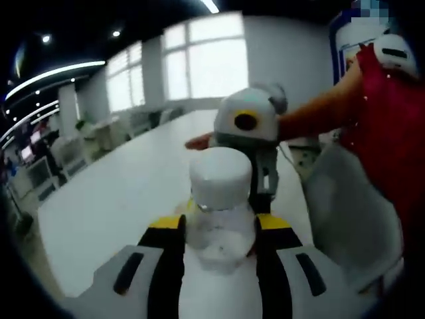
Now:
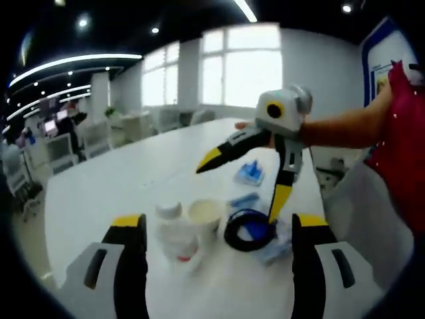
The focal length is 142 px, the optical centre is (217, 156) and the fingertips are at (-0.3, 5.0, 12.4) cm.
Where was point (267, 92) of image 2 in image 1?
[233, 97]
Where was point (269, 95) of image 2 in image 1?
[236, 102]
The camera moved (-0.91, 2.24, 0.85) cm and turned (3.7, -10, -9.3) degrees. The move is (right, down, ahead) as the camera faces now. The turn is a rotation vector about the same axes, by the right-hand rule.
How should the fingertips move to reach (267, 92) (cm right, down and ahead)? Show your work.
In image 1: (233, 97)
Lens distortion: too large to triangulate
Depth ≈ 17.5 cm
Right of the camera ≈ 6.9 cm
Down from the camera ≈ -8.9 cm
Offset = (right, down, depth) - fingertips = (6.9, -8.9, 17.5) - (-0.3, 5.0, 12.4) = (7.2, -13.9, 5.1) cm
Would closing now pinch that exact spot? no
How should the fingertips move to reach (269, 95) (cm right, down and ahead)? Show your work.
In image 1: (236, 102)
Lens distortion: too large to triangulate
Depth ≈ 17.2 cm
Right of the camera ≈ 7.0 cm
Down from the camera ≈ -8.4 cm
Offset = (right, down, depth) - fingertips = (7.0, -8.4, 17.2) - (-0.3, 5.0, 12.4) = (7.3, -13.4, 4.8) cm
Would closing now pinch that exact spot? no
